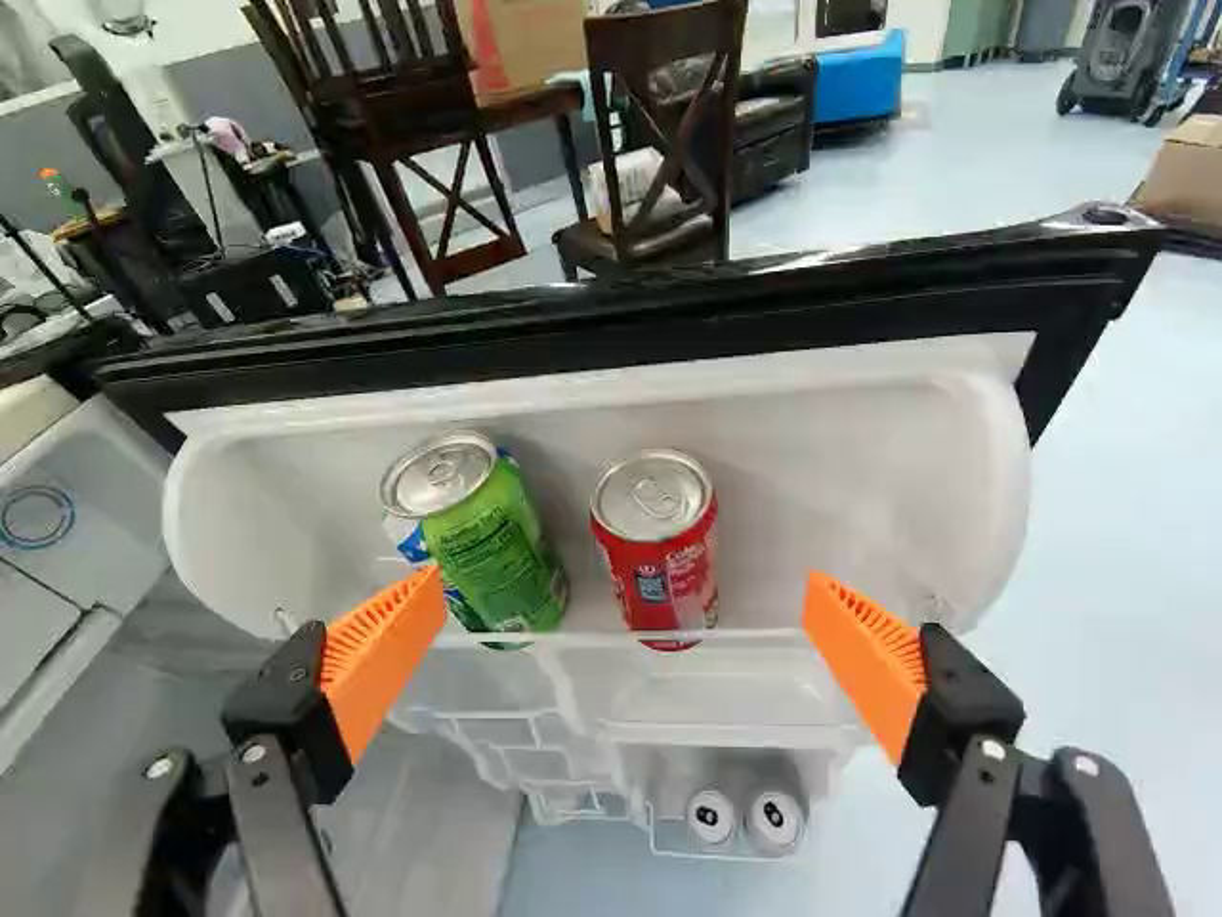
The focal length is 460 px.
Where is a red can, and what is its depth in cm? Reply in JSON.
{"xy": [659, 551], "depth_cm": 18.7}
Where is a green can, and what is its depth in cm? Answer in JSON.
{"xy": [499, 558], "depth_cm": 21.0}
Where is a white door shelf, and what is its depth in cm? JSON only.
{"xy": [841, 449], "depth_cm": 21.9}
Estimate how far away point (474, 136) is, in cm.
157.0
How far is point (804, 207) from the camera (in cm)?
243.2
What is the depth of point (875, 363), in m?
0.181
